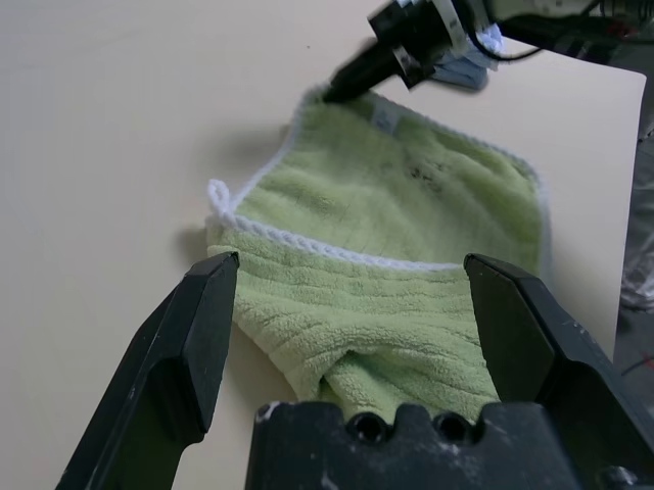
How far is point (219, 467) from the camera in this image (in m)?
0.20

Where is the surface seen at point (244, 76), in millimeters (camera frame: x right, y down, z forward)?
(-92, -201, 471)

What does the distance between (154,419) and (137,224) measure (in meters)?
0.26

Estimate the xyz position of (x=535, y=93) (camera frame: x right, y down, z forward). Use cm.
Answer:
(27.3, -19.9, 51.4)

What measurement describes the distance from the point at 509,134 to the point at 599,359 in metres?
0.42

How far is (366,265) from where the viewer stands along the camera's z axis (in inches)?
10.94

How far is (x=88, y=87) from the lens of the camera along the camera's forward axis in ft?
1.39

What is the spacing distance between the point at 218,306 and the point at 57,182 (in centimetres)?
29.5

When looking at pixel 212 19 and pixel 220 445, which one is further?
pixel 212 19

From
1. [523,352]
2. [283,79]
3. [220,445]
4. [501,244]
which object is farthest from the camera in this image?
[283,79]

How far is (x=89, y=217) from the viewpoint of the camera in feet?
0.98

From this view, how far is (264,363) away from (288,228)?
0.10 metres

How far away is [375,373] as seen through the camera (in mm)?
218

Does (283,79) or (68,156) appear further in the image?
(283,79)

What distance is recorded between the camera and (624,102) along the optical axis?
518 millimetres

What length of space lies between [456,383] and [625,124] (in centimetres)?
45.4

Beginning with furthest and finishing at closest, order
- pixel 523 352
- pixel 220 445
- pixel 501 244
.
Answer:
1. pixel 501 244
2. pixel 220 445
3. pixel 523 352

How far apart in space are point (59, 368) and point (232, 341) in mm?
94

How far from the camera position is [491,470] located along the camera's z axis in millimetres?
53

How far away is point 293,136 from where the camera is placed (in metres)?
0.39

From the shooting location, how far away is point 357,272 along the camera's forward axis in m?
0.27

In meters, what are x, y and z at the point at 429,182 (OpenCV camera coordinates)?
(0.094, -0.058, 0.358)

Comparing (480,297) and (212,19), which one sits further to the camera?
(212,19)
